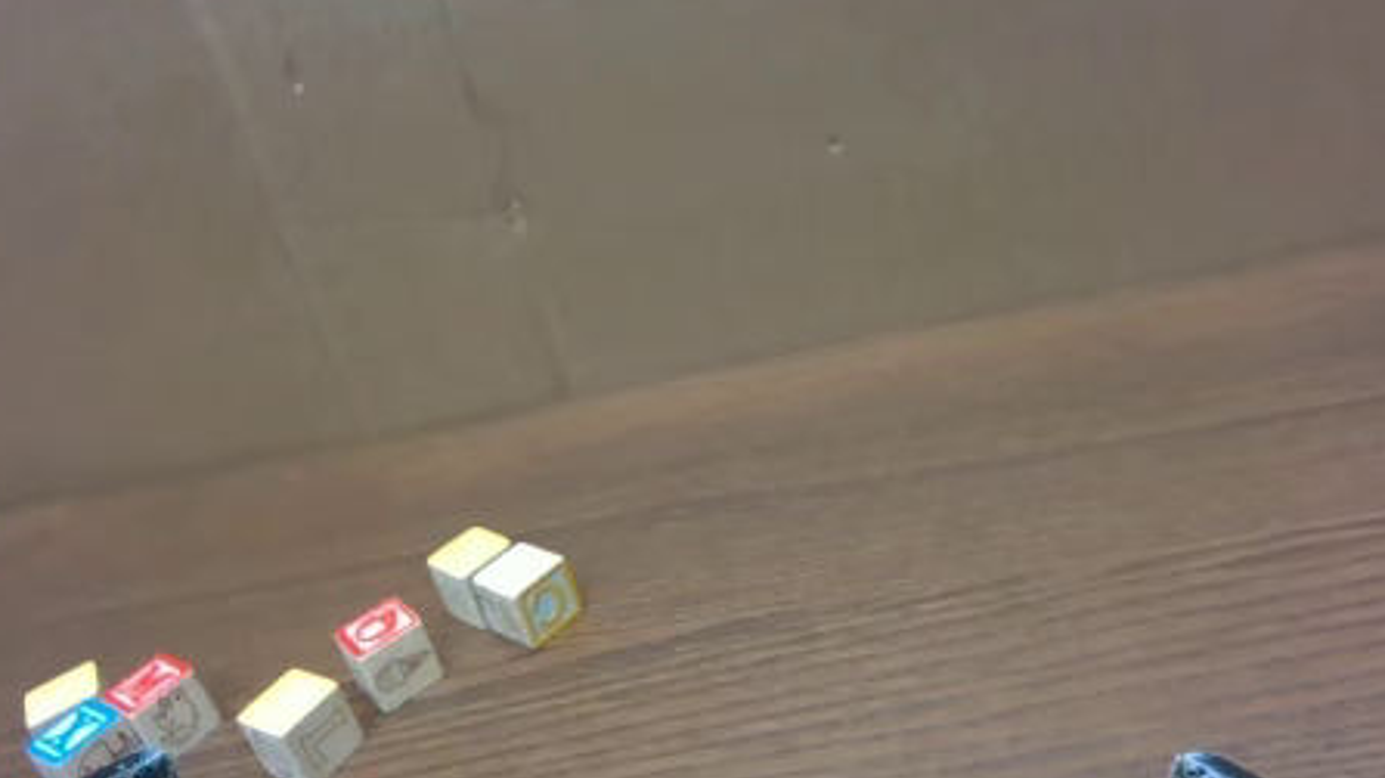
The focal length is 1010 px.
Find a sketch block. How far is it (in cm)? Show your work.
Pixel: (298, 723)
Endpoints: (269, 687), (337, 768)
Apparent span = sqrt((337 - 269)**2 + (768 - 687)**2) = 106 px
True span ~ 4.1 cm
Distance from the camera = focal length * true span / apparent span = 1010 * 4.1 / 106 = 39.1 cm
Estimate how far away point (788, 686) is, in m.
0.372
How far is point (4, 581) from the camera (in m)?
0.638
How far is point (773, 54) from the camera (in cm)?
55.3
